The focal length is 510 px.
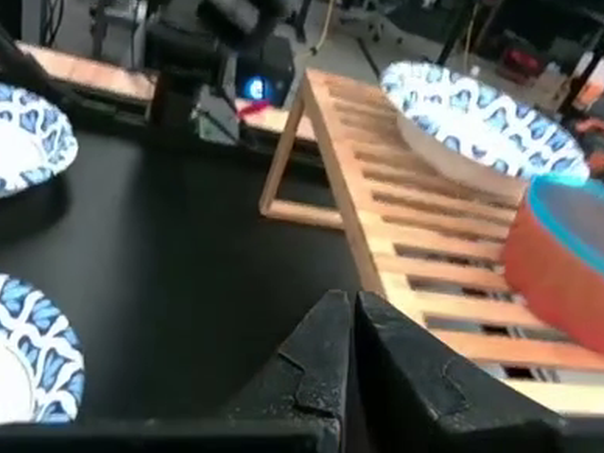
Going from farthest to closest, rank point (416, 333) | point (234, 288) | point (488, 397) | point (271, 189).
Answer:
point (271, 189), point (234, 288), point (416, 333), point (488, 397)

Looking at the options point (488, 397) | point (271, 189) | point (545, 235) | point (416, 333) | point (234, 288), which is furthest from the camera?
point (271, 189)

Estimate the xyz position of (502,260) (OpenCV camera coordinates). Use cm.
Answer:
(12.1, 2.1, 30.5)

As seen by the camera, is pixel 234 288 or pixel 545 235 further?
pixel 234 288

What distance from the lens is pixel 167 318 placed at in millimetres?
412

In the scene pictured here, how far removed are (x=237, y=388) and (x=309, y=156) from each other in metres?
0.386

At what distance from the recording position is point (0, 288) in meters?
0.336

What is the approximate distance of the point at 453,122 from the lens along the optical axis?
1.501 ft

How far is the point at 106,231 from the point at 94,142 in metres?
0.158

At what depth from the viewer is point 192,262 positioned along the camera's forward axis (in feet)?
1.557

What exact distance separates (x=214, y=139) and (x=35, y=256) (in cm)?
27.6

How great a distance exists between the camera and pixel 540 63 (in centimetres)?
441.6

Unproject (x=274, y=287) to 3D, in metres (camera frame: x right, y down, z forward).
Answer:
(-0.026, 0.058, 0.484)

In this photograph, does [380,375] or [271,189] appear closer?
[380,375]

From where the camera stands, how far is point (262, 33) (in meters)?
0.317

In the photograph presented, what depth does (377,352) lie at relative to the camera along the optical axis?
0.080m

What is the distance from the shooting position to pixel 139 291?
1.397 ft

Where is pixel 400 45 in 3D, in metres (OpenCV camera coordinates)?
(0.852, -1.553, 4.379)

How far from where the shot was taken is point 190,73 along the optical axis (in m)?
0.589

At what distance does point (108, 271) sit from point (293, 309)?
0.165m

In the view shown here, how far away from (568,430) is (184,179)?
0.568 meters

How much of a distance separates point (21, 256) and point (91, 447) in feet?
1.427
